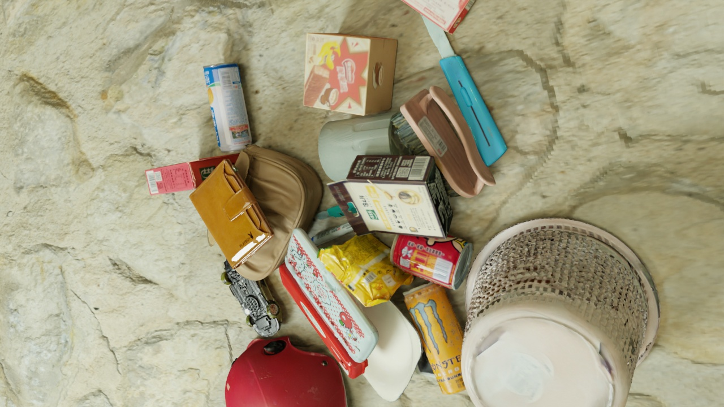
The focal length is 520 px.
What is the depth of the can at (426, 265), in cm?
69.1
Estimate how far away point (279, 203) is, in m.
0.751
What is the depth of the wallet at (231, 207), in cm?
74.4
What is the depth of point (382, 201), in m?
0.620
